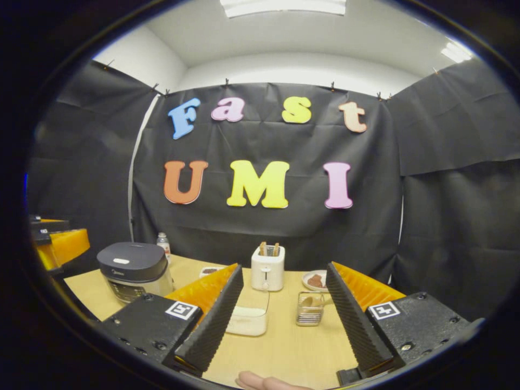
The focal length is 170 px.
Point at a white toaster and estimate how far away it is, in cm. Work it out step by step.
Location: (267, 264)
Edges: (250, 267), (284, 269)
Apparent size = √((284 − 250)² + (269 − 267)²) = 34 px
True size ≈ 12.5 cm
Distance = focal length × true size ÷ apparent size = 170 × 12.5 ÷ 34 = 62.5 cm
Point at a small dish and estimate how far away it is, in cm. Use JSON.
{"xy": [320, 272], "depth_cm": 76.5}
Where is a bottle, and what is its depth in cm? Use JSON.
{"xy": [163, 242], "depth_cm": 64.9}
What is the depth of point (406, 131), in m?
0.863
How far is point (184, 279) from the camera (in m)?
0.574
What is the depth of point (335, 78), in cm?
109.8
